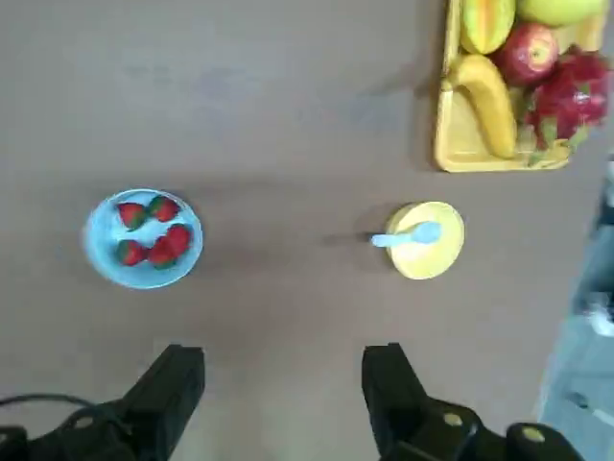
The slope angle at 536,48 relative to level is 9 degrees.
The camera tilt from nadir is 23 degrees.
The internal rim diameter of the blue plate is 4 inches.
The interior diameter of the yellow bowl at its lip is 4 inches.
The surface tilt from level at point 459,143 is 2 degrees.
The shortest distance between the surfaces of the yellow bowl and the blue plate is 10 inches.
